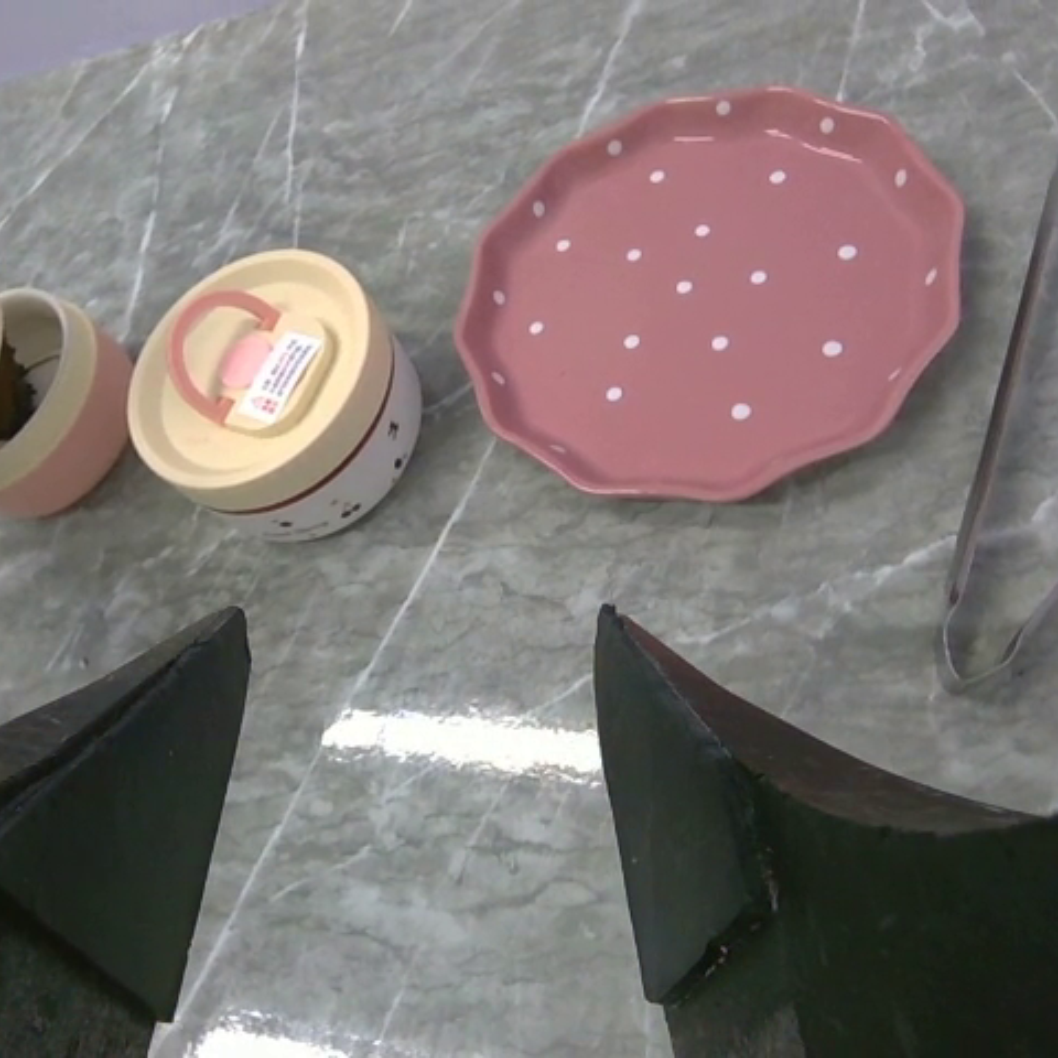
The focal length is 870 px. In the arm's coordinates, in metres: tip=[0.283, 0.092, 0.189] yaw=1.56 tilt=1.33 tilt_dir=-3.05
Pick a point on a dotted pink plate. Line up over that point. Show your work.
Dotted pink plate: at (710, 298)
Spot straight below the gripper: (637, 783)
Error right in the image ≈ 0.048 m
Error up in the image ≈ 0.188 m
Image right, in the arm's axes = (cos(yaw), sin(yaw)) = (cos(1.56), sin(1.56)) = (0.011, 1.000)
Image up, in the arm's axes = (-sin(yaw), cos(yaw)) = (-1.000, 0.011)
Move = error right × image right + error up × image up = 0.048 × (0.011, 1.000) + 0.188 × (-1.000, 0.011) = (-0.187, 0.050) m
Goal = tip + move = (0.283, 0.092) + (-0.187, 0.050) = (0.096, 0.142) m
Distance to move = √((-0.187)² + 0.050²) = 0.194 m
Already lined up (within 0.02 m)? 0.194 ≥ 0.02, so no
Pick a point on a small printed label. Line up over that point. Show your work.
Small printed label: at (276, 384)
Spot straight below the gripper: (637, 783)
Error right in the image ≈ -0.117 m
Error up in the image ≈ 0.150 m
Image right, in the arm's axes = (cos(yaw), sin(yaw)) = (cos(1.56), sin(1.56)) = (0.011, 1.000)
Image up, in the arm's axes = (-sin(yaw), cos(yaw)) = (-1.000, 0.011)
Move = error right × image right + error up × image up = -0.117 × (0.011, 1.000) + 0.150 × (-1.000, 0.011) = (-0.151, -0.115) m
Goal = tip + move = (0.283, 0.092) + (-0.151, -0.115) = (0.132, -0.023) m
Distance to move = √((-0.151)² + (-0.115)²) = 0.190 m
Already lined up (within 0.02 m)? 0.190 ≥ 0.02, so no
